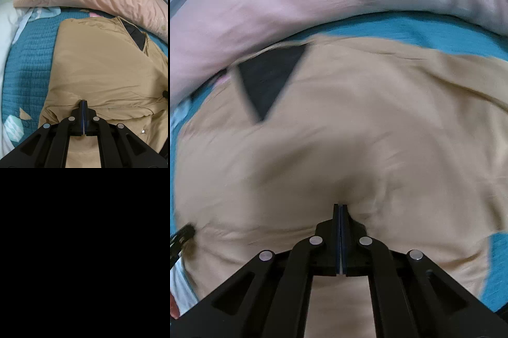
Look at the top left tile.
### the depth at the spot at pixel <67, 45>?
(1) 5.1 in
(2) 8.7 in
1

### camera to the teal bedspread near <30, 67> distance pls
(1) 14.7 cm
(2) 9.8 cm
1

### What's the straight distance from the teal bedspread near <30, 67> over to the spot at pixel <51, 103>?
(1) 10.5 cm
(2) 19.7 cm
1

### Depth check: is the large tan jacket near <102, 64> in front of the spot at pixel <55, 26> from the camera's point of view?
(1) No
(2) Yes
2

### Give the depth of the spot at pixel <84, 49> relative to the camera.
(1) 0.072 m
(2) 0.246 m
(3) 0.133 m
3

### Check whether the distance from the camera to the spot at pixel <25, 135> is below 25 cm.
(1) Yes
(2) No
1

